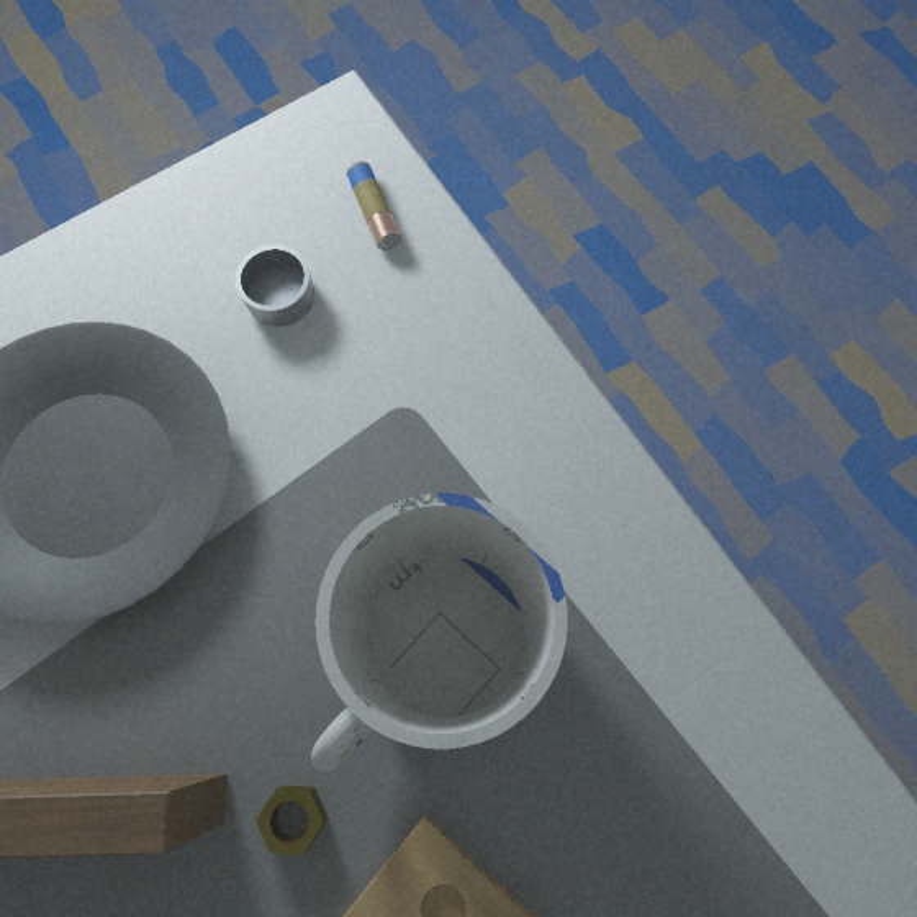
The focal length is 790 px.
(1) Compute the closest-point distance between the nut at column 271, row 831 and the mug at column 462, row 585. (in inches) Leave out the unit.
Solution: 1.0
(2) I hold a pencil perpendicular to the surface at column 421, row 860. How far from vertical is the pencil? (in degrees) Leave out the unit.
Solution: 0
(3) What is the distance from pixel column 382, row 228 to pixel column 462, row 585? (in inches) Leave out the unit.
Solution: 7.7
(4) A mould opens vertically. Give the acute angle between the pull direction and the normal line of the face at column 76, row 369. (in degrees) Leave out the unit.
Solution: 27
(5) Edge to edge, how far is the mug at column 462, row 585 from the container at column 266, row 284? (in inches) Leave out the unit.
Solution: 5.5
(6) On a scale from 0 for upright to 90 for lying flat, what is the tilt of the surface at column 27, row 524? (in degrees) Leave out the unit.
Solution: 90
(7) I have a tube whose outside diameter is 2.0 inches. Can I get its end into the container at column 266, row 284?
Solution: no
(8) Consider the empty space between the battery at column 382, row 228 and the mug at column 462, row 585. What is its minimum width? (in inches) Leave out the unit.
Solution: 6.6
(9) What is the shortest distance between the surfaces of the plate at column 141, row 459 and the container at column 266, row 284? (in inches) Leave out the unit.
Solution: 1.6
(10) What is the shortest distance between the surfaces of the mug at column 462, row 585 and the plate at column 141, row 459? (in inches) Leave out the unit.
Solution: 3.1
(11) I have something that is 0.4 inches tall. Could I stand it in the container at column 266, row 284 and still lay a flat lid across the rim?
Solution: yes
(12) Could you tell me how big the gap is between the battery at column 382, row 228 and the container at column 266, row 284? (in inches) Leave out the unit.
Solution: 1.5
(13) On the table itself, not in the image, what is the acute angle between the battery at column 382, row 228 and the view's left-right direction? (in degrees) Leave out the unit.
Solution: 68
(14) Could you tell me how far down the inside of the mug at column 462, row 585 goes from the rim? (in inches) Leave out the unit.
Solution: 3.5
